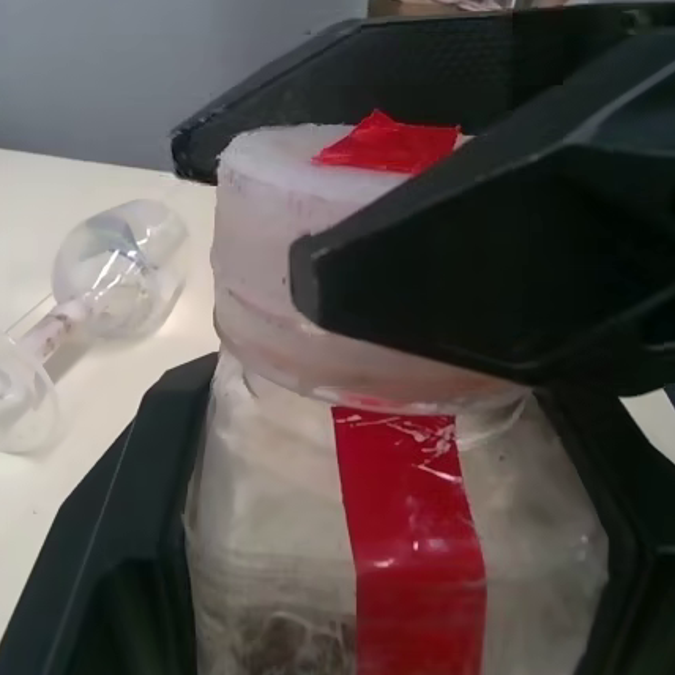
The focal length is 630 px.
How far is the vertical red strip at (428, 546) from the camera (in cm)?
6.1
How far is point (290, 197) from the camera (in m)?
0.061
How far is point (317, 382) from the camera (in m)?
0.065
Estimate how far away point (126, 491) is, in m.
0.065
